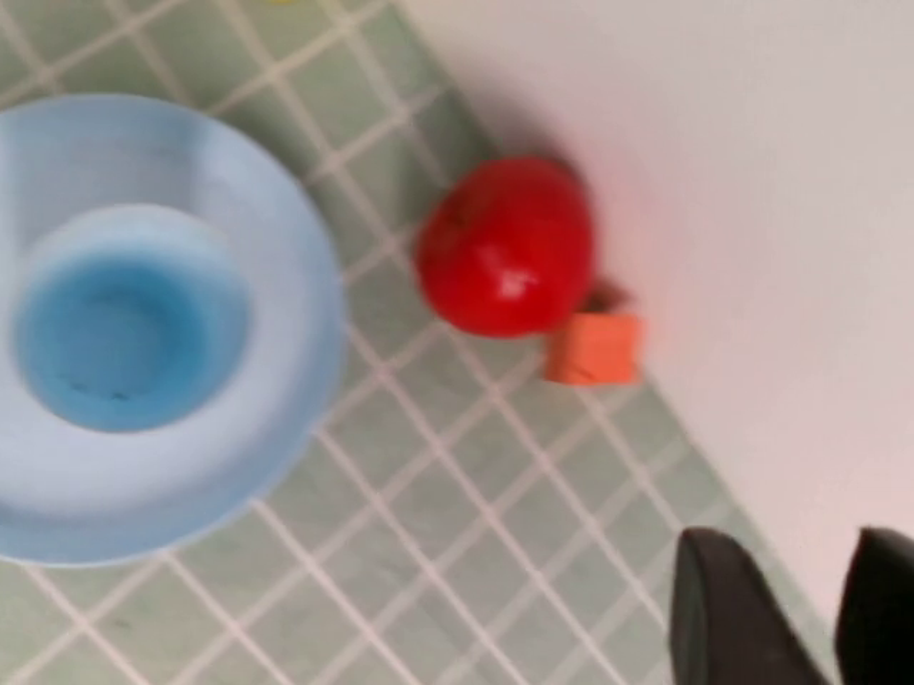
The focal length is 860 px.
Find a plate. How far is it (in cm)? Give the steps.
Location: (293, 284)
Edge pixels: (173, 104), (173, 544)
Span in pixels = 544 − 104 = 440 px
Physical span ≈ 19.4 cm
Depth = focal length × physical span ÷ span in pixels = 860 × 19.4 ÷ 440 = 37.9 cm
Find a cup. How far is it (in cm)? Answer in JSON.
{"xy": [126, 317], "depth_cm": 37.4}
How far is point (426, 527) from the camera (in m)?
0.441
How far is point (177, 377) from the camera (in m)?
0.383
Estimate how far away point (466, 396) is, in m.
0.453
